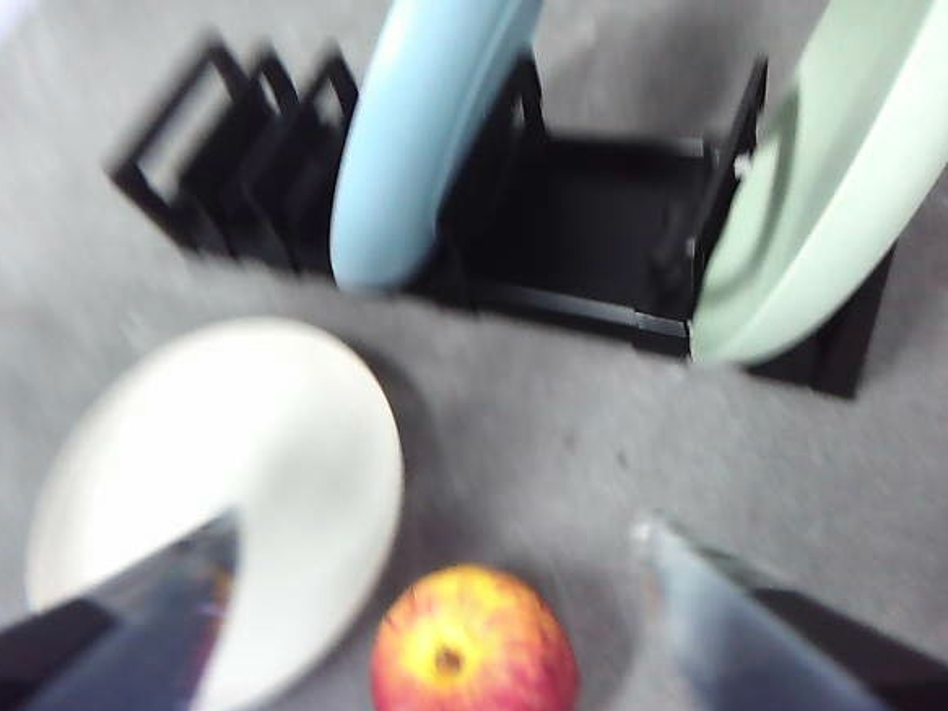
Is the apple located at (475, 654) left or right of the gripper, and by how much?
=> right 1.1 cm
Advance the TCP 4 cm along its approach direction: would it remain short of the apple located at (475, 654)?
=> yep
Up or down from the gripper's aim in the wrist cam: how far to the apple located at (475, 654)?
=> down 9.7 cm
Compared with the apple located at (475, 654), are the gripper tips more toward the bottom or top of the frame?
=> top
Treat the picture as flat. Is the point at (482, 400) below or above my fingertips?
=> above
